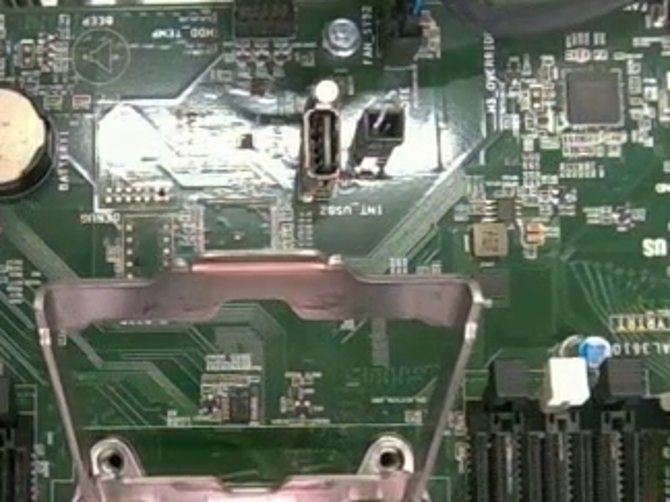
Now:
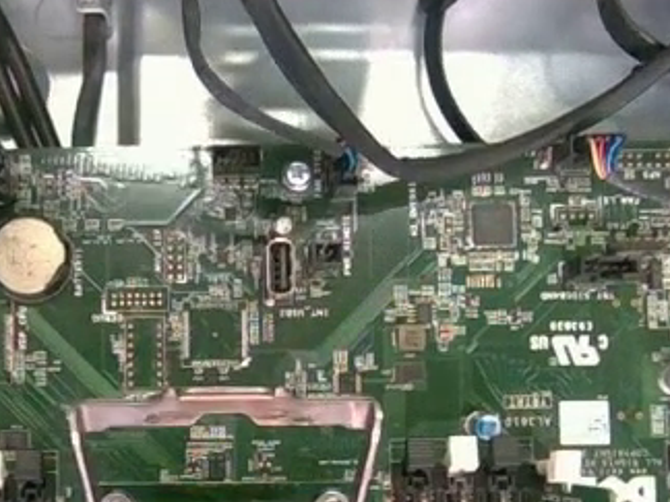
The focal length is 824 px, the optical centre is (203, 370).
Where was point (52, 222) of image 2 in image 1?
[30, 95]
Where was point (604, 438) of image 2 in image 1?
out of view
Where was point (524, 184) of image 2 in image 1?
[632, 47]
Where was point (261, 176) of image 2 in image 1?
[295, 39]
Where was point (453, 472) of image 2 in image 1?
[554, 405]
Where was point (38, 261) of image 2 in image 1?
[11, 142]
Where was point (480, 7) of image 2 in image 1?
out of view
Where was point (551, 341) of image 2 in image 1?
out of view
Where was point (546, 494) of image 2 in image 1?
out of view
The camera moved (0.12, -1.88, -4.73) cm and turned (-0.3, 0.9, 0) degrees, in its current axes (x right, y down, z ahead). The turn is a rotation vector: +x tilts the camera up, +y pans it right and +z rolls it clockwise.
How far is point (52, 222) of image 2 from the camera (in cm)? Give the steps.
In image 1: (30, 95)
Lens distortion: small
Corrected for the turn = (30, 95) rotated by (0.3, -0.9, 0) degrees = (16, 89)
Disparity in y = 89 − 222 = -133 px
Pixels from centre = 89 − 370 = -281 px
Depth = (focal length × move down − pixels from centre × move ahead) / disparity = (824 × (-1.88) − (-281) × (-4.73)) / (-133) = (-1549.12 − 1329.13) / (-133) = -2878.25 / (-133) = 21.6 cm
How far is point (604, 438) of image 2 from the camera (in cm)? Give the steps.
In image 1: out of view, so can't triangulate
Estimated depth ≈ 21.3 cm
